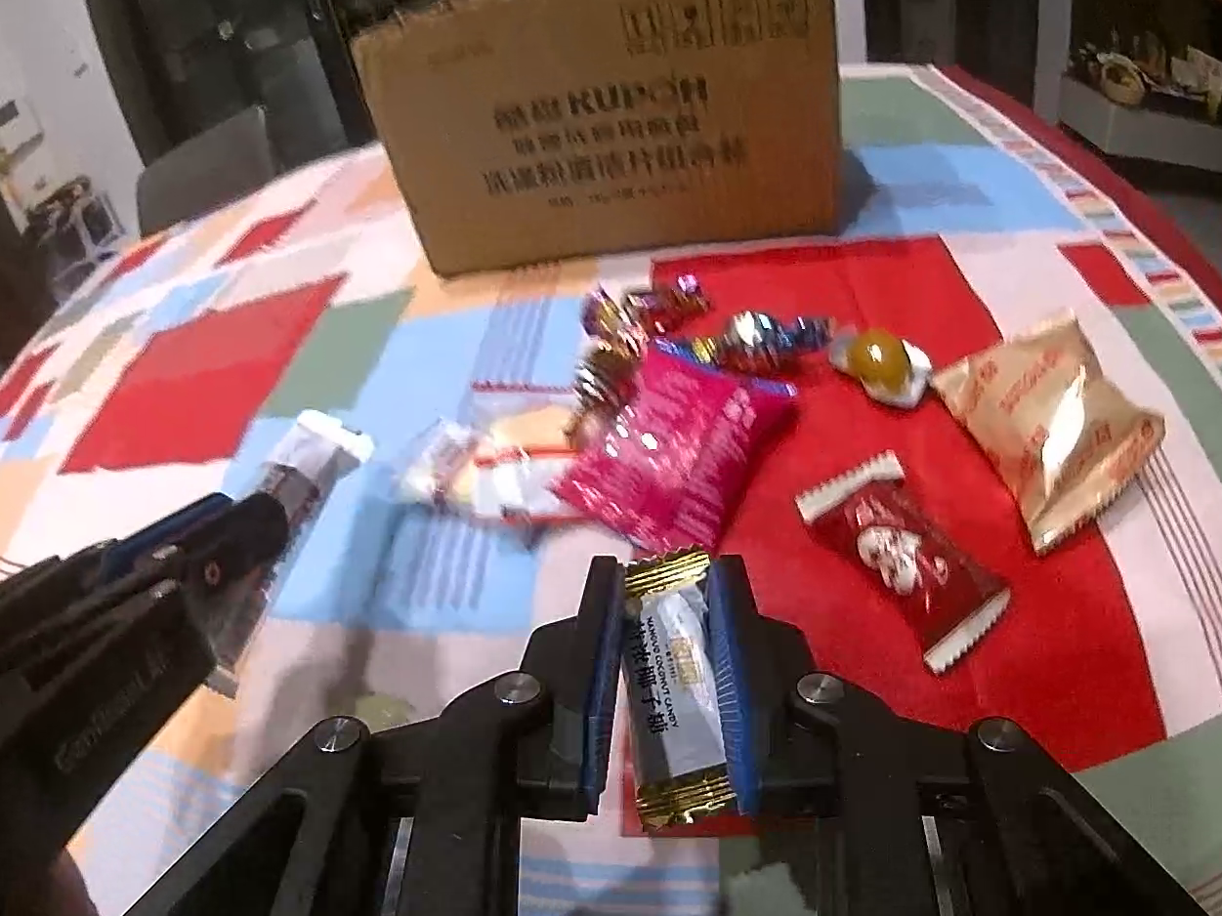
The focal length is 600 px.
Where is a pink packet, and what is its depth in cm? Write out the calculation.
Pixel: (664, 477)
Endpoints: (623, 534), (717, 370)
Size in the image = sqrt((717 - 623)^2 + (534 - 370)^2) = 189 px
Real size ≈ 6.4 cm
Distance = focal length * real size / size in the image = 600 * 6.4 / 189 = 20.3 cm
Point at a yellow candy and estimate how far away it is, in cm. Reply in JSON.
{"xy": [876, 357], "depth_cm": 21.6}
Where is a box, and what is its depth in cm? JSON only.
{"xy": [664, 102], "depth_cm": 25.2}
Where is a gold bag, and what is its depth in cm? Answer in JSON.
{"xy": [1055, 428], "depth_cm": 15.7}
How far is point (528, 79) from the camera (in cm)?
24.4
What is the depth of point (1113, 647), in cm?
13.2
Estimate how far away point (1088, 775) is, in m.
0.109
